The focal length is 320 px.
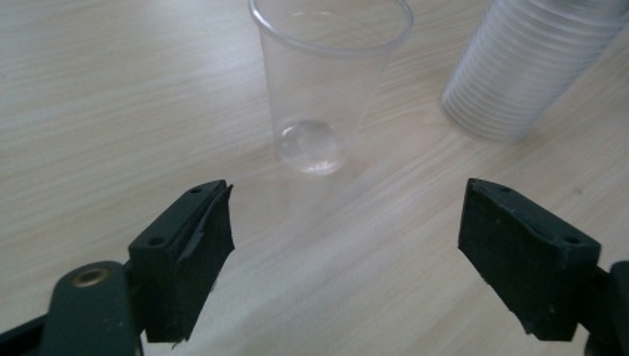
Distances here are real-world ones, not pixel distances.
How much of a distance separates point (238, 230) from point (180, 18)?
0.213m

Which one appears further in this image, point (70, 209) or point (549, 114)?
point (549, 114)

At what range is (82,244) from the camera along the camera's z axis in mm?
161

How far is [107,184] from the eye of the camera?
181 millimetres

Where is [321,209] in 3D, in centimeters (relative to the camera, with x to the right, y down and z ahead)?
(0.4, 1.8, 18.8)

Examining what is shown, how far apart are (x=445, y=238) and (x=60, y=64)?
28.9cm

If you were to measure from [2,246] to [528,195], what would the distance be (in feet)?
0.988

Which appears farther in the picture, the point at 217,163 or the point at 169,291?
the point at 217,163

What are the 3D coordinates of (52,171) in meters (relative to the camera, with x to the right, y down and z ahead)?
(-0.149, -0.004, 0.182)

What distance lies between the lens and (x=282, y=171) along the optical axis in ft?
0.658

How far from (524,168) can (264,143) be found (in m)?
0.183

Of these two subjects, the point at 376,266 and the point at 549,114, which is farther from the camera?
the point at 549,114

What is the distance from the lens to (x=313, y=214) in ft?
0.611

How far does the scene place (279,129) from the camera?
0.183m

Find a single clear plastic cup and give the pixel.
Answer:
(327, 82)

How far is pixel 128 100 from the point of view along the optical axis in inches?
8.62

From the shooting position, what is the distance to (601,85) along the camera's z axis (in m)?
0.300

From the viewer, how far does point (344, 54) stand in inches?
4.86
